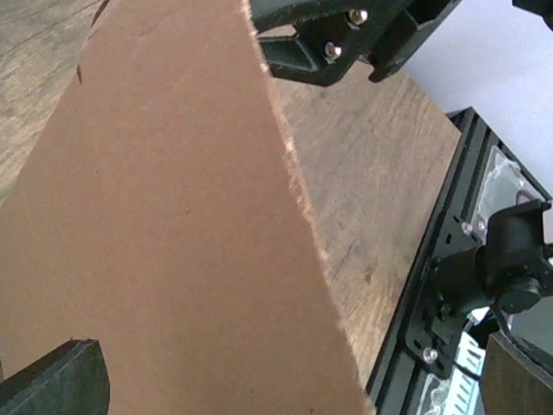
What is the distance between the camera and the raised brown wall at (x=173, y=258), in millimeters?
Looks like 114 millimeters.

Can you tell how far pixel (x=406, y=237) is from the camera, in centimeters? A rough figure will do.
I'd estimate 56 centimeters.

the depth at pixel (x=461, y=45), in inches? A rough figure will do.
27 inches, roughly.

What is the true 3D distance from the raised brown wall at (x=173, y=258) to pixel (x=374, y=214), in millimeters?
They're about 452 millimeters apart.

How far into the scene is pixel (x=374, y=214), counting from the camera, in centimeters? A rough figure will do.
Roughly 55 centimeters.

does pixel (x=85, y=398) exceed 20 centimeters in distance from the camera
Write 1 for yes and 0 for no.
0

